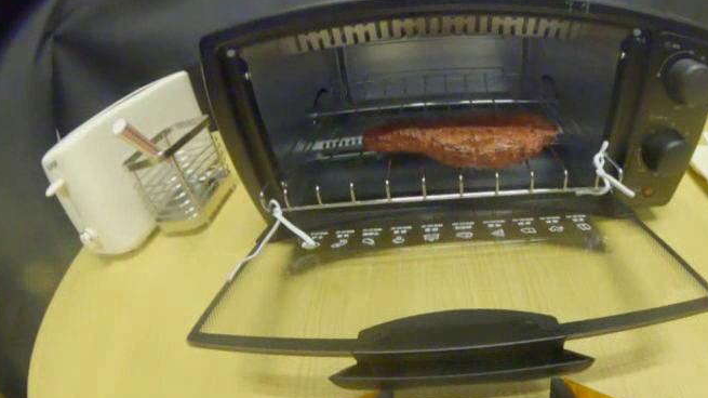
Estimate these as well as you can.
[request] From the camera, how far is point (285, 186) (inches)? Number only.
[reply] 11.3
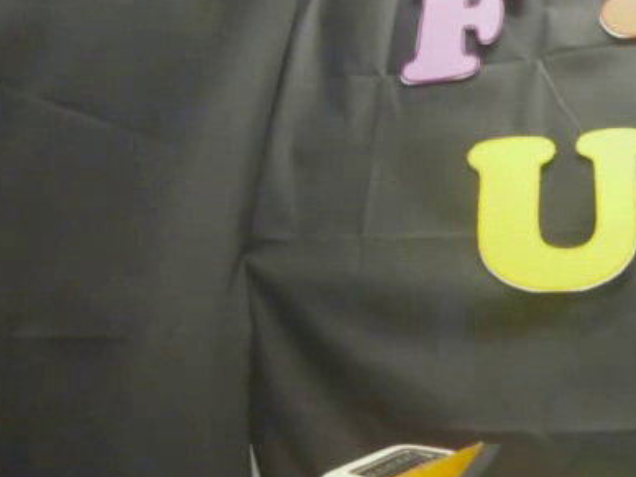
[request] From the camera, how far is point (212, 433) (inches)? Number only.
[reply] 39.2
